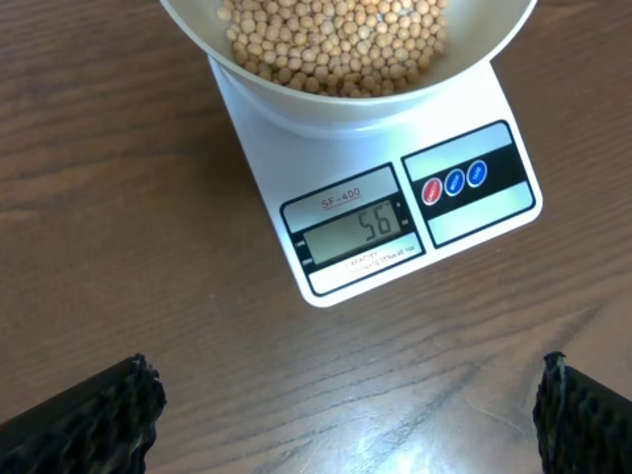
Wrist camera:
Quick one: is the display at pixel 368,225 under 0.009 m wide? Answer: No
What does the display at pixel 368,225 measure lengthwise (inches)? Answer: About 2.1 in
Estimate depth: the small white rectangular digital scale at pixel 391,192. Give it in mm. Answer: About 245 mm
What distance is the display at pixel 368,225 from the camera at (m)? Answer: About 0.244 m
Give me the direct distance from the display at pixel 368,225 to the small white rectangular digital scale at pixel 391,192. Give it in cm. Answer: About 2.3 cm
